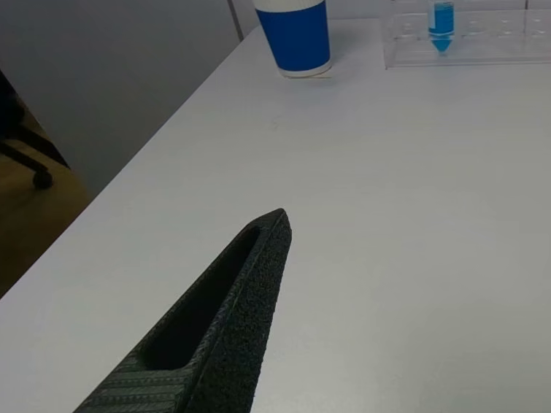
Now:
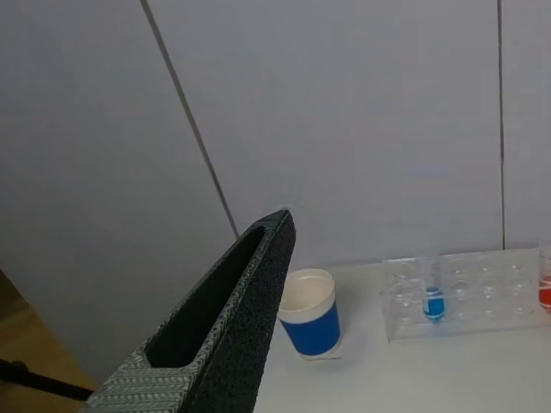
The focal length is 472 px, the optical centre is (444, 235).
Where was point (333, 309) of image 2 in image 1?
[322, 9]
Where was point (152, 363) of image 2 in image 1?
on the gripper
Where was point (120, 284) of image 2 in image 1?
[94, 45]
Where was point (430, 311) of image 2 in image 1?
[436, 26]
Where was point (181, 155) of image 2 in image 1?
out of view
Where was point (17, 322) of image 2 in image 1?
[14, 163]
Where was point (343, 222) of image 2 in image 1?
out of view
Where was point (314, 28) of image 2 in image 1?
out of view
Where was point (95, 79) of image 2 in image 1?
out of view
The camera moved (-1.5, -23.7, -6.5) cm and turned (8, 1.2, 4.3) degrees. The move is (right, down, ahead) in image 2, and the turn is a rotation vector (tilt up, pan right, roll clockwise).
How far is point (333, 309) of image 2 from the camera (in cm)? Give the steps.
In image 1: (322, 9)
Lens distortion: small
Without the rotation = (322, 9) rotated by (-8, -1.2, -4.3) degrees = (305, 94)
Shift in y = 94 - 309 = -215 px
Pixels from centre = 94 - 235 = -141 px
Depth = (focal length * move down - pixels from centre * move ahead) / shift = (472 * (-23.7) - (-141) * (-6.5)) / (-215) = (-11186.4 - 916.5) / (-215) = -12102.9 / (-215) = 56.3 cm
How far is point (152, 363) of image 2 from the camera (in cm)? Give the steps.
In image 1: it moves with the camera, so can't triangulate
Depth by eye ~ 7.5 cm
